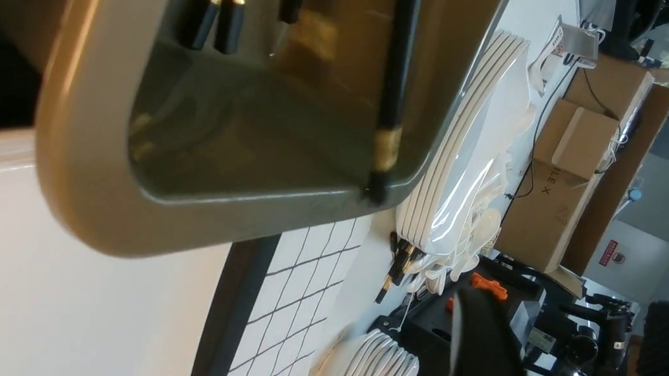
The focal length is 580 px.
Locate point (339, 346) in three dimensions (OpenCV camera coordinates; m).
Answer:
(0.006, 0.173, 0.638)

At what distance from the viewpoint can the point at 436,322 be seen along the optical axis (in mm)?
877

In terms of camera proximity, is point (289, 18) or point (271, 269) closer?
point (289, 18)

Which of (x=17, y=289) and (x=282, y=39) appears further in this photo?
(x=282, y=39)

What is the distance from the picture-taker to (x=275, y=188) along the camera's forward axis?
163 millimetres

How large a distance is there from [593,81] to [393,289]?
0.89m

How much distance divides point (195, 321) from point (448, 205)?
1.153 feet

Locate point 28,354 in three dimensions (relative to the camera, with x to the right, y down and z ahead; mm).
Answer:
(-113, 62, 223)

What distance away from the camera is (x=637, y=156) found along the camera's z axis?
1409 millimetres

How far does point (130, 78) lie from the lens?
0.298ft

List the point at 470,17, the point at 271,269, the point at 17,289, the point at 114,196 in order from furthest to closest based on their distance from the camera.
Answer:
1. the point at 271,269
2. the point at 470,17
3. the point at 17,289
4. the point at 114,196

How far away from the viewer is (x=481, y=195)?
2.642 ft

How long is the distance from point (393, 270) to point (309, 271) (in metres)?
0.25

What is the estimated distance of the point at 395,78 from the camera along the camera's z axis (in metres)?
0.22

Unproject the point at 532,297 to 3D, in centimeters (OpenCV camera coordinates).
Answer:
(37.2, 20.6, 108.4)

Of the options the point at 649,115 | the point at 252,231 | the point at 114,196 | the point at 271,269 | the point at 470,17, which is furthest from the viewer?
the point at 649,115

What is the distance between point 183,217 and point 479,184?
600 millimetres

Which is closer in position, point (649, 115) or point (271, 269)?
point (271, 269)

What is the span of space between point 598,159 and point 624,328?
38.7 cm

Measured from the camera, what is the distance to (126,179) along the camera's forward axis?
103 millimetres

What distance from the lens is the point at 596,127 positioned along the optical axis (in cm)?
132.8

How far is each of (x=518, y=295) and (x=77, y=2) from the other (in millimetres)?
1101

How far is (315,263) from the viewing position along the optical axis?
0.49m
